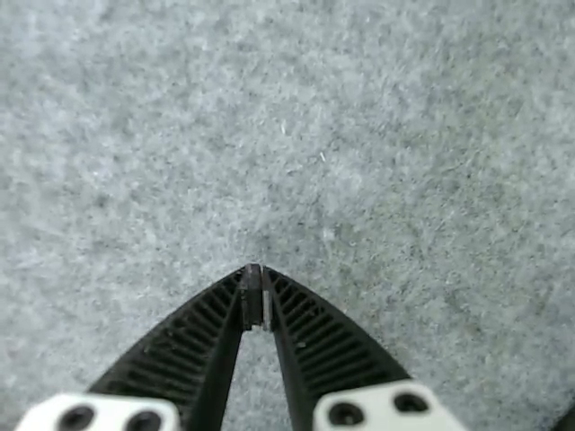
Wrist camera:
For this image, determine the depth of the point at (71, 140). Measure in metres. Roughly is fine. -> 0.11 m
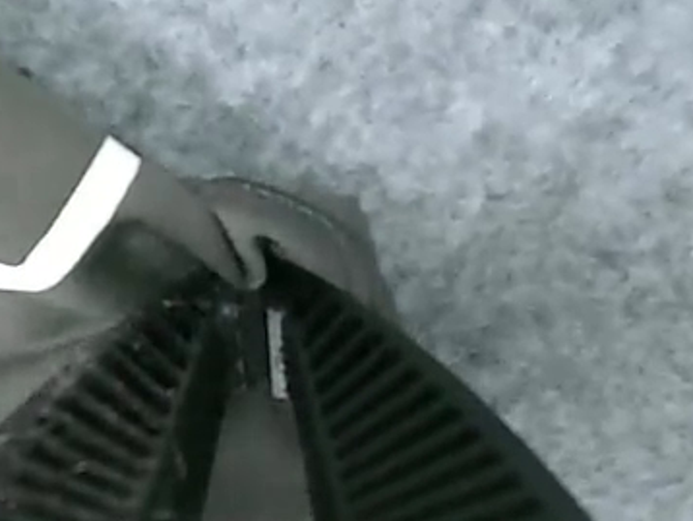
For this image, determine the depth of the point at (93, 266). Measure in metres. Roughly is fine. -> 0.12 m
